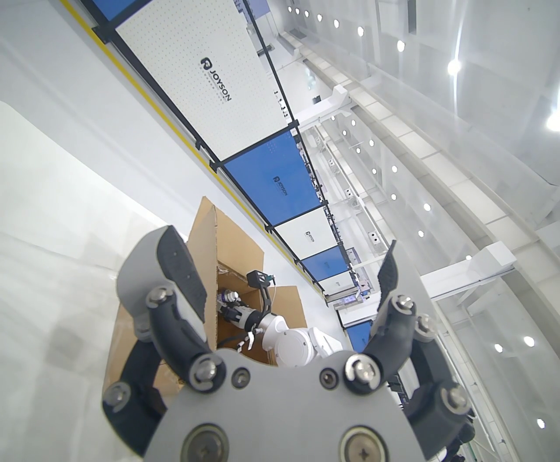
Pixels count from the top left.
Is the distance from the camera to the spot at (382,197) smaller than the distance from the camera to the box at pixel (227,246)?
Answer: no
